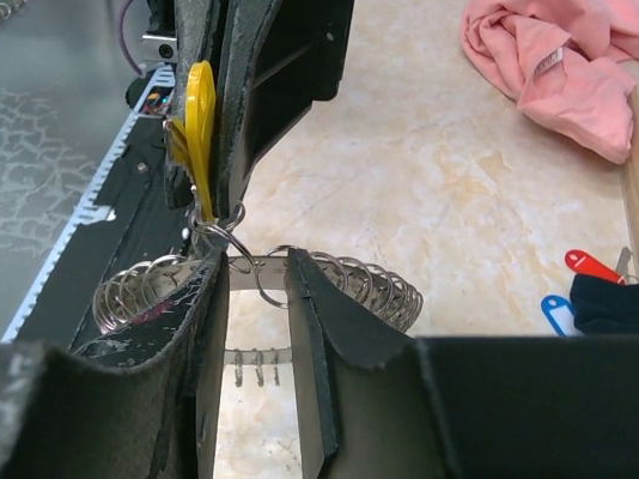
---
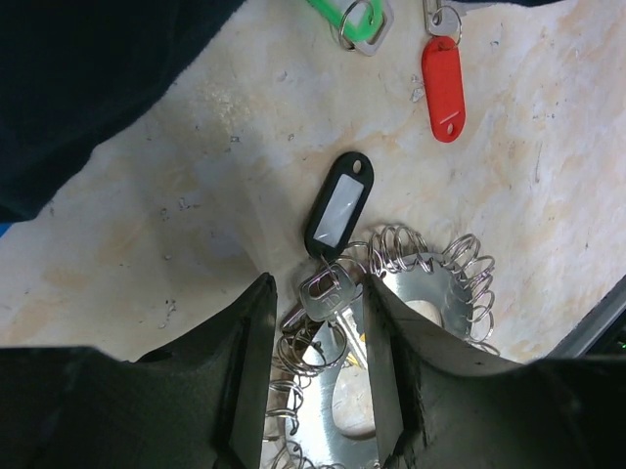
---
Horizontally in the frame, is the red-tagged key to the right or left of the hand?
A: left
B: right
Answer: B
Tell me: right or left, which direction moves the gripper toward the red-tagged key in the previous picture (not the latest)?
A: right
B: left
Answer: A
